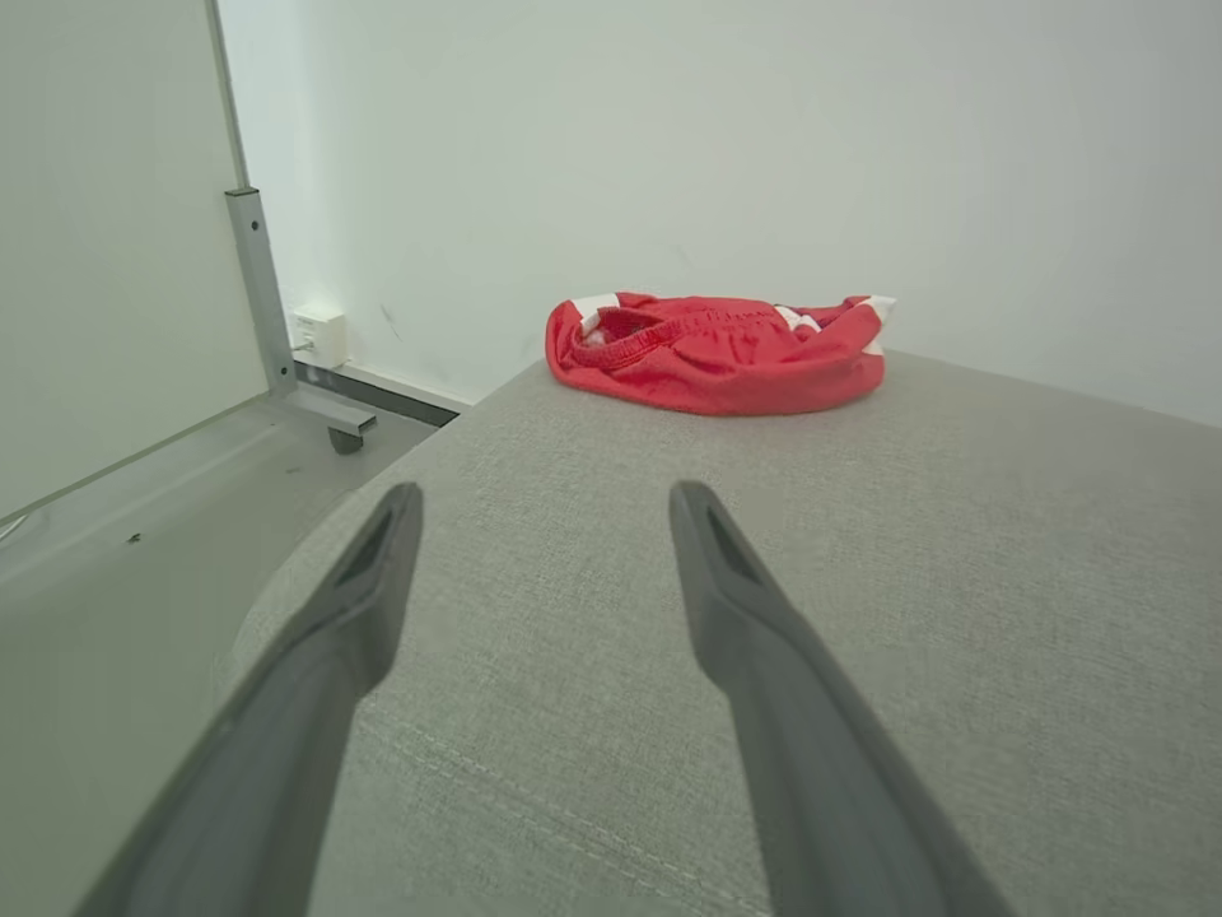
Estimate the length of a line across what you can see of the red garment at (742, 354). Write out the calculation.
True span ≈ 23.0 cm
Opposite edges: (546, 352), (882, 357)
Span in the image = √((882 - 546)² + (357 - 352)²) = 336 px
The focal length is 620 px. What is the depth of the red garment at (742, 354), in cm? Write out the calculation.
Distance from the camera = focal length × true span / span in the image = 620 × 23.0 / 336 = 42.4 cm
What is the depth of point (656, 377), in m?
0.41
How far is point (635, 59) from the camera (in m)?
0.66
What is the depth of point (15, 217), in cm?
61.6
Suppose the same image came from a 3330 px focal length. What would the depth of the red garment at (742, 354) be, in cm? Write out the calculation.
Distance from the camera = focal length × true span / span in the image = 3330 × 23.0 / 336 = 227.9 cm
